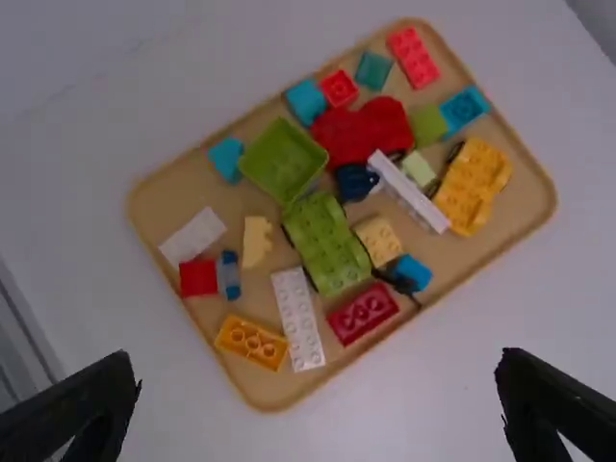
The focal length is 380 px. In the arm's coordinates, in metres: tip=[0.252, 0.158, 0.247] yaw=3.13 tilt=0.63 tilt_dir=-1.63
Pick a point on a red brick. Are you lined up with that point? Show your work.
Red brick: pixel (362, 313)
Going straight down, the gripper lands at: (308, 319)
Error right in the image: about 0.051 m
Error up in the image: about 0.005 m
Image right, in the arm's axes = (cos(yaw), sin(yaw)) = (cos(3.13), sin(3.13)) = (-1.000, 0.012)
Image up, in the arm's axes = (-sin(yaw), cos(yaw)) = (-0.012, -1.000)
Move = error right * image right + error up * image up = 0.051 * (-1.000, 0.012) + 0.005 * (-0.012, -1.000) = (-0.051, -0.004) m
New position = tip + move = (0.252, 0.158) + (-0.051, -0.004) = (0.201, 0.154) m
Length of the move = sqrt((-0.051)^2 + (-0.004)^2) = 0.051 m
Lined up (within 0.02 m)? 0.051 >= 0.02, so no
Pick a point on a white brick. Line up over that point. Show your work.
White brick: pixel (298, 319)
Going straight down, the gripper lands at: (308, 319)
Error right in the image: about -0.009 m
Error up in the image: about 0.000 m
Image right, in the arm's axes = (cos(yaw), sin(yaw)) = (cos(3.13), sin(3.13)) = (-1.000, 0.012)
Image up, in the arm's axes = (-sin(yaw), cos(yaw)) = (-0.012, -1.000)
Move = error right * image right + error up * image up = -0.009 * (-1.000, 0.012) + 0.000 * (-0.012, -1.000) = (0.009, 0.000) m
New position = tip + move = (0.252, 0.158) + (0.009, 0.000) = (0.261, 0.158) m
Length of the move = sqrt(0.009^2 + 0.000^2) = 0.009 m
Lined up to begin with (within 0.02 m)? 0.009 < 0.02, so yes
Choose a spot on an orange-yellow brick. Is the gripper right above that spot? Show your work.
Orange-yellow brick: pixel (251, 344)
Going straight down, the gripper lands at: (308, 319)
Error right in the image: about -0.053 m
Error up in the image: about -0.023 m
Image right, in the arm's axes = (cos(yaw), sin(yaw)) = (cos(3.13), sin(3.13)) = (-1.000, 0.012)
Image up, in the arm's axes = (-sin(yaw), cos(yaw)) = (-0.012, -1.000)
Move = error right * image right + error up * image up = -0.053 * (-1.000, 0.012) + (-0.023) * (-0.012, -1.000) = (0.053, 0.022) m
New position = tip + move = (0.252, 0.158) + (0.053, 0.022) = (0.305, 0.180) m
Length of the move = sqrt(0.053^2 + 0.022^2) = 0.057 m
Lined up (within 0.02 m)? 0.057 >= 0.02, so no
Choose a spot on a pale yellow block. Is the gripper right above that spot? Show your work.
Pale yellow block: pixel (378, 241)
Going straight down, the gripper lands at: (308, 319)
Error right in the image: about 0.068 m
Error up in the image: about 0.073 m
Image right, in the arm's axes = (cos(yaw), sin(yaw)) = (cos(3.13), sin(3.13)) = (-1.000, 0.012)
Image up, in the arm's axes = (-sin(yaw), cos(yaw)) = (-0.012, -1.000)
Move = error right * image right + error up * image up = 0.068 * (-1.000, 0.012) + 0.073 * (-0.012, -1.000) = (-0.069, -0.072) m
New position = tip + move = (0.252, 0.158) + (-0.069, -0.072) = (0.183, 0.086) m
Length of the move = sqrt((-0.069)^2 + (-0.072)^2) = 0.100 m
Lined up (within 0.02 m)? 0.100 >= 0.02, so no
